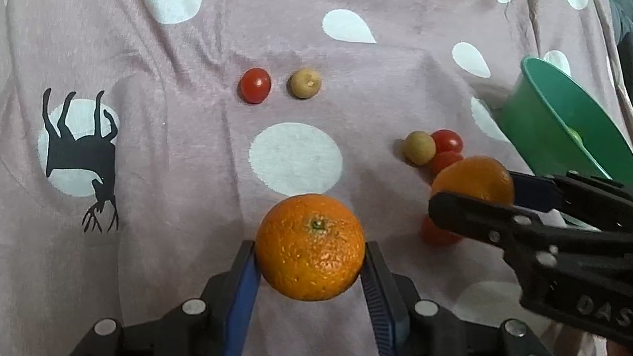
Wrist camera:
For the red tomato at (256, 84) versus the orange at (309, 241) in the camera frame, the vertical direction is up.
In this picture, the red tomato at (256, 84) is positioned, with respect to the green bowl at (547, 106), to the left.
Horizontal move in the image needed to bring the orange at (309, 241) to the green bowl at (547, 106): right.
the orange at (309, 241) is the destination; in depth from the camera, the green bowl at (547, 106) goes closer
the depth move for the red tomato at (256, 84) to reach the orange at (309, 241), relative to the camera, is closer
